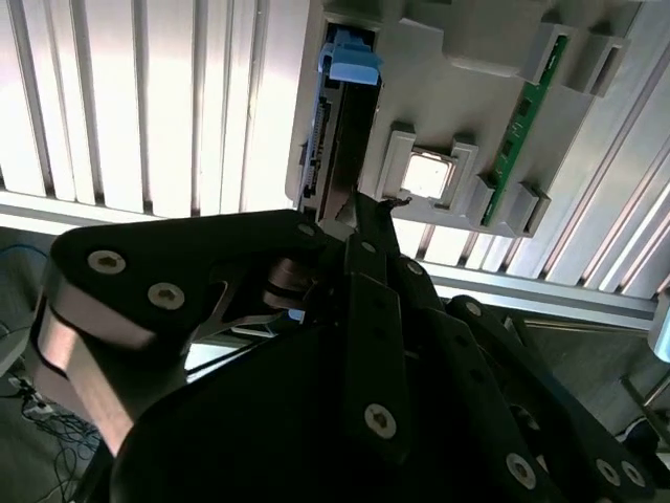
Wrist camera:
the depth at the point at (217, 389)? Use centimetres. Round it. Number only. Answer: 7
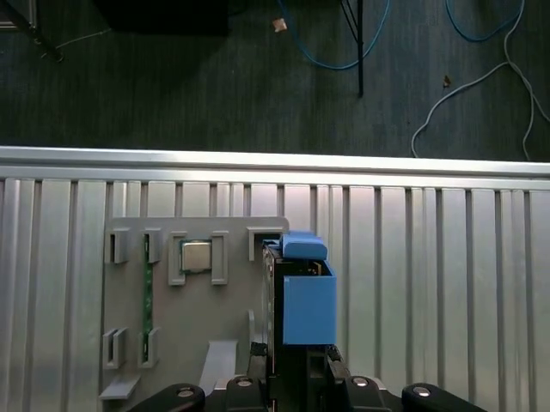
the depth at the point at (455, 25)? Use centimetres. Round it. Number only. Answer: 134
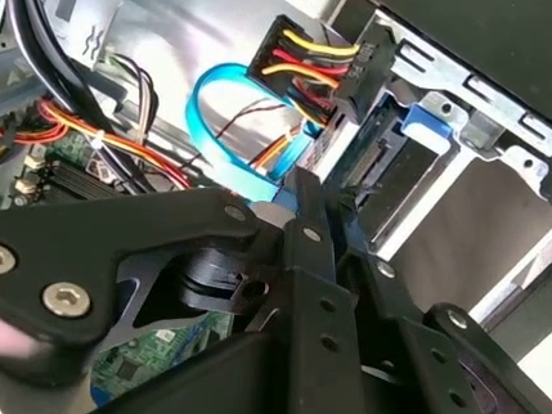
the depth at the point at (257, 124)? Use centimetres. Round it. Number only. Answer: 34
